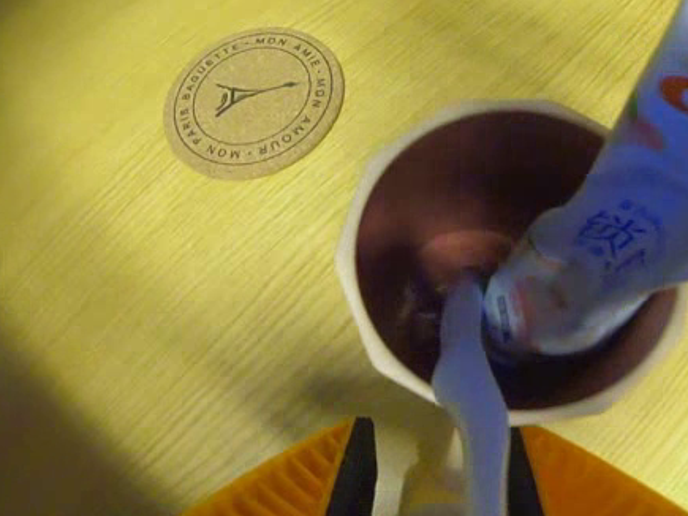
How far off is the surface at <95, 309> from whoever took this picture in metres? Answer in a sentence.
The camera sees the surface at <95, 309> at a depth of 0.219m.
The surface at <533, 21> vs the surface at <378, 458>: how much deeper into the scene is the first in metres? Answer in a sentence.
The camera's distance to the surface at <533, 21> is greater than its distance to the surface at <378, 458> by 0.045m.
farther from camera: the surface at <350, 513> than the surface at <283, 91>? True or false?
False.
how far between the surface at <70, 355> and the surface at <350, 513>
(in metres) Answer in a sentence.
The surface at <350, 513> lies at a distance from the surface at <70, 355> of about 0.173m.
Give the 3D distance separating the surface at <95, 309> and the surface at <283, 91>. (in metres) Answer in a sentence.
The surface at <95, 309> and the surface at <283, 91> sit about 0.149m from each other.
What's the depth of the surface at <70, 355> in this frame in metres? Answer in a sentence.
The estimated depth of the surface at <70, 355> from the camera is 0.215m.
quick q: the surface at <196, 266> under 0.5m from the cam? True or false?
True.
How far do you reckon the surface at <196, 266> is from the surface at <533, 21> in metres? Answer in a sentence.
The distance from the surface at <196, 266> to the surface at <533, 21> is 0.219m.
